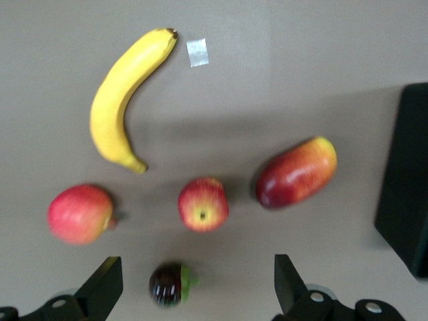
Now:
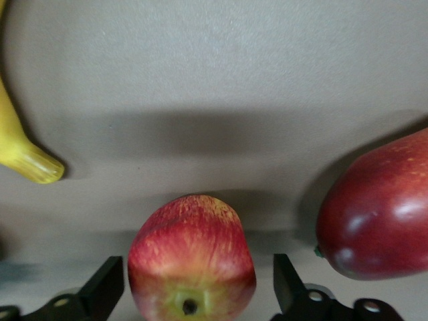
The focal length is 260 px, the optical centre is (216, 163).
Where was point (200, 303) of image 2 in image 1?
[206, 215]
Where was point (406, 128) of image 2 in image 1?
[297, 146]
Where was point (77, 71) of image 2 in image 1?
[154, 125]
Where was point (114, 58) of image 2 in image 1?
[169, 120]
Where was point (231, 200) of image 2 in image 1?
[220, 179]
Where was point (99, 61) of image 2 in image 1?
[163, 121]
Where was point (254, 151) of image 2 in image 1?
[229, 157]
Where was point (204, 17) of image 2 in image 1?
[206, 103]
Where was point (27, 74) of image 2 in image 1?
[133, 127]
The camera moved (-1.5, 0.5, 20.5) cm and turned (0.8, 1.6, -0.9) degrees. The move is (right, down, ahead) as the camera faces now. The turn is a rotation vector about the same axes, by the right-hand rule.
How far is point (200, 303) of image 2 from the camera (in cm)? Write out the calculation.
Match in image 1: (206, 215)
Lens distortion: small
With the camera's turn undone = (206, 215) rotated by (-0.8, -1.6, 0.9) degrees = (198, 219)
Shift in y = 219 - 303 = -84 px
Pixels from centre = 219 - 163 = 56 px
Depth = (focal length · move down - pixels from centre · move ahead) / shift = (260 · 0.5 - 56 · 20.5) / (-84) = (130 - 1148) / (-84) = -1018 / (-84) = 12.1 cm
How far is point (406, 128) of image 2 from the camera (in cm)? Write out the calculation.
Match in image 1: (297, 146)
Lens distortion: small
With the camera's turn undone = (297, 146) rotated by (-0.8, -1.6, 0.9) degrees = (289, 151)
Shift in x = 289 - 406 = -117 px
Pixels from centre = 289 - 216 = 73 px
Depth = (focal length · move right - pixels from centre · move ahead) / shift = (260 · (-1.5) - 73 · 20.5) / (-117) = (-390 - 1496.5) / (-117) = -1886.5 / (-117) = 16.1 cm
